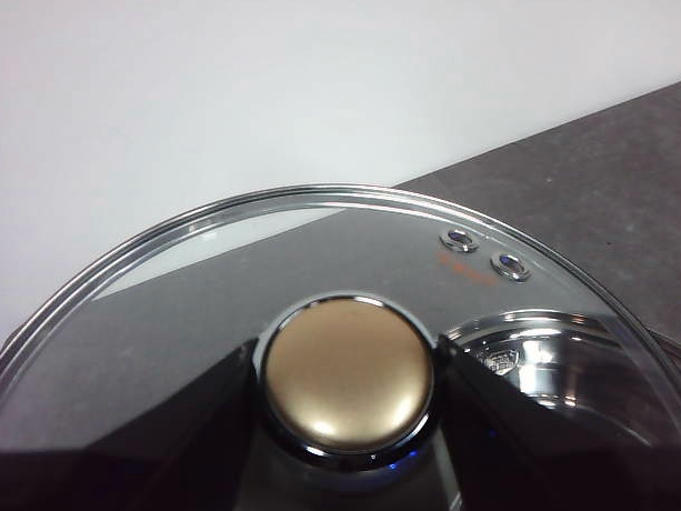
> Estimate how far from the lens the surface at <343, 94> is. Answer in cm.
72.7 centimetres.
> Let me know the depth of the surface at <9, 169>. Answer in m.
0.644 metres.
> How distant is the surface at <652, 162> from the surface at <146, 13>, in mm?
719 millimetres.
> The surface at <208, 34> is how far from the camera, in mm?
627 millimetres.
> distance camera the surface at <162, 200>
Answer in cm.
73.2 centimetres.
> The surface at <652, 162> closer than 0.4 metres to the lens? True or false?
False.
